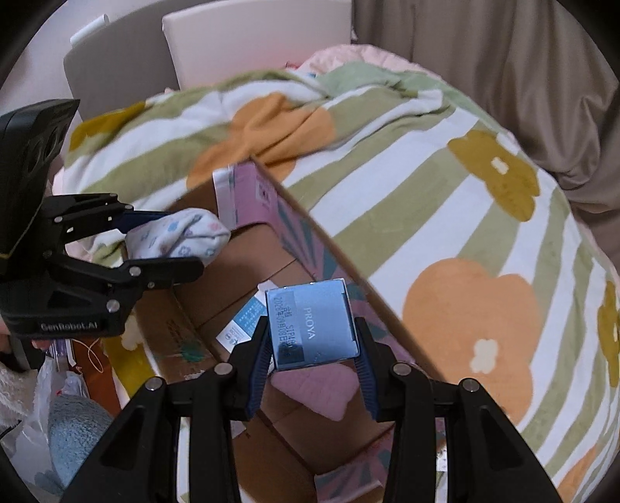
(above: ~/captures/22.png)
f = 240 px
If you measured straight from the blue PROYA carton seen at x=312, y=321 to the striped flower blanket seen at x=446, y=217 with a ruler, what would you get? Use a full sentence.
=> The blue PROYA carton seen at x=312, y=321 and the striped flower blanket seen at x=446, y=217 are 31.1 cm apart.
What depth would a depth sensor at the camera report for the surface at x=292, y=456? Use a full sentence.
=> The range from the camera to the surface at x=292, y=456 is 18.2 cm.
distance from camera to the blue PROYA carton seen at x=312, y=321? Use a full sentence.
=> The distance from the camera to the blue PROYA carton seen at x=312, y=321 is 9.9 cm.
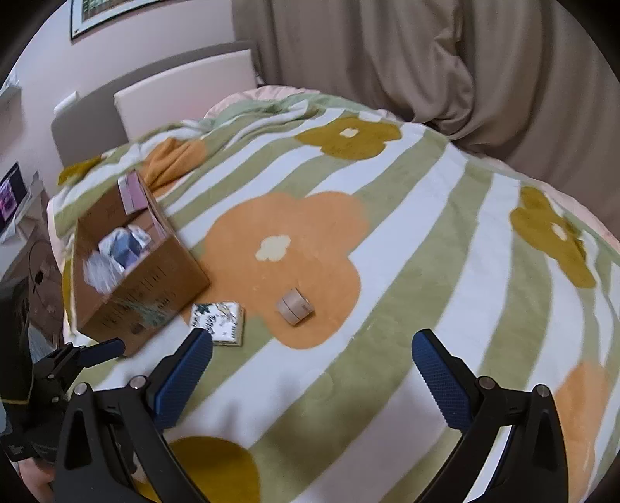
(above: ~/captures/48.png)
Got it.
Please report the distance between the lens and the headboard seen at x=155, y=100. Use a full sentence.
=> The camera is separated from the headboard seen at x=155, y=100 by 64.3 cm.
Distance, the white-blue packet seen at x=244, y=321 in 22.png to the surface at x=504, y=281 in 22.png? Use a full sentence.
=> The distance separating the white-blue packet seen at x=244, y=321 in 22.png and the surface at x=504, y=281 in 22.png is roughly 35.5 cm.
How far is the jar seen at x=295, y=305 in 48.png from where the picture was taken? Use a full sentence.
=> The jar seen at x=295, y=305 in 48.png appears at a camera distance of 24.7 cm.
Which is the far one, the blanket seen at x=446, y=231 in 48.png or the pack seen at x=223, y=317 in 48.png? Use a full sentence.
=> In terms of distance to the camera, between the blanket seen at x=446, y=231 in 48.png and the pack seen at x=223, y=317 in 48.png the larger belongs to the blanket.
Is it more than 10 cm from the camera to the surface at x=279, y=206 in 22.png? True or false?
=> True
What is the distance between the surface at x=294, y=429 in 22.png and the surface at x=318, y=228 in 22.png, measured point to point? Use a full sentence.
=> From the surface at x=294, y=429 in 22.png to the surface at x=318, y=228 in 22.png it is 20.1 cm.
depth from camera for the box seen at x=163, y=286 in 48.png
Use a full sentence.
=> Seen from the camera, the box seen at x=163, y=286 in 48.png lies at a depth of 24.1 cm.
